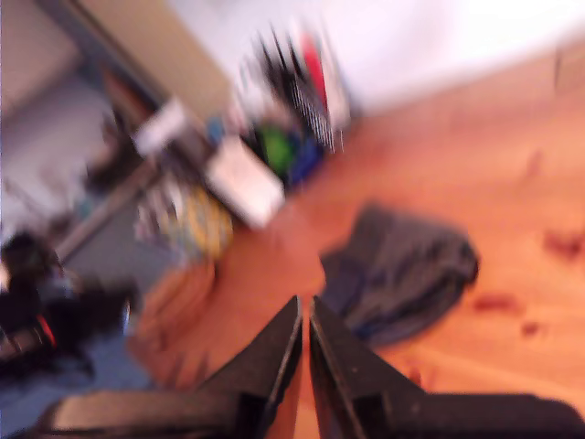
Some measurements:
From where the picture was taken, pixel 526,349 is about 31.8 cm away.
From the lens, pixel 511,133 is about 52.7 cm away.
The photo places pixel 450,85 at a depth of 75.8 cm.
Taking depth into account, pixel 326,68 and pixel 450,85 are 28.6 cm apart.
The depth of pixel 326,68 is 92.6 cm.
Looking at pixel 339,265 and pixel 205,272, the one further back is pixel 205,272.
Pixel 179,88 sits 123.8 cm from the camera.
